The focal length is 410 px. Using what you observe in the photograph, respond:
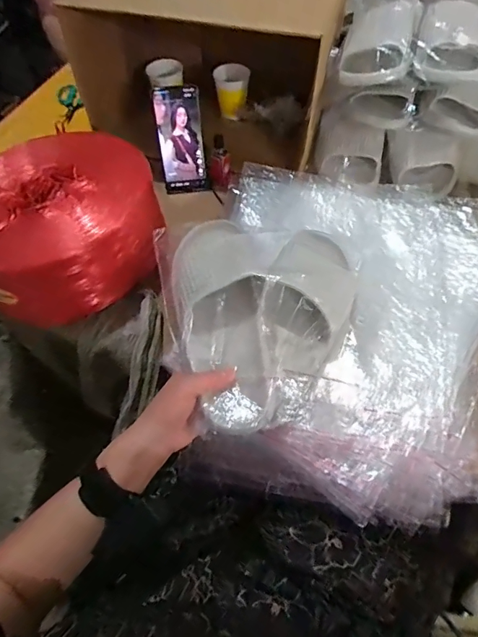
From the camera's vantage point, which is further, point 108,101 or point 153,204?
point 108,101

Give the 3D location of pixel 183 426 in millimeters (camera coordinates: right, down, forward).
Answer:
(-61, 117, 450)

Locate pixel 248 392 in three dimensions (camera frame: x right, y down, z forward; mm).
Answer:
(11, 82, 458)

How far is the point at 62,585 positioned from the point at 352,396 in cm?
37.1

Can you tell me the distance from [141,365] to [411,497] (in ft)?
1.172

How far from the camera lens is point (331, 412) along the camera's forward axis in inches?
18.98

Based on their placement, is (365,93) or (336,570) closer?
(336,570)

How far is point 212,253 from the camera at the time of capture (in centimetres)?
47.3

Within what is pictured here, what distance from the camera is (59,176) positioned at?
1.841 feet

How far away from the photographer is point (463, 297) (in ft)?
1.828

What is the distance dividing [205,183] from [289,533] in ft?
1.886

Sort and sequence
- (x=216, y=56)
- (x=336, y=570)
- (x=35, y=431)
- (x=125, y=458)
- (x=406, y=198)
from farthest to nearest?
1. (x=216, y=56)
2. (x=35, y=431)
3. (x=406, y=198)
4. (x=336, y=570)
5. (x=125, y=458)

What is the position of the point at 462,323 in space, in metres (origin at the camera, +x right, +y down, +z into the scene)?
(0.289, 0.007, 0.536)

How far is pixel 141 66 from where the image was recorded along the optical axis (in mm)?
771

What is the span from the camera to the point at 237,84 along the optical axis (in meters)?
0.781

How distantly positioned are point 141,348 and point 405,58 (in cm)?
57.0

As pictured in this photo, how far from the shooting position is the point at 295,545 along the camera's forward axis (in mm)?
508

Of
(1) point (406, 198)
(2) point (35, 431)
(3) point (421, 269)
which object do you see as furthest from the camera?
(2) point (35, 431)

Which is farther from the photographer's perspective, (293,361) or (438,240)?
(438,240)

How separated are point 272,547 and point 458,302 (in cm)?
39.6

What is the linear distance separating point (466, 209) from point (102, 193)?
21.98 inches

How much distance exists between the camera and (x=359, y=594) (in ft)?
1.564

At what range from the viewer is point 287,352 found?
0.493 metres
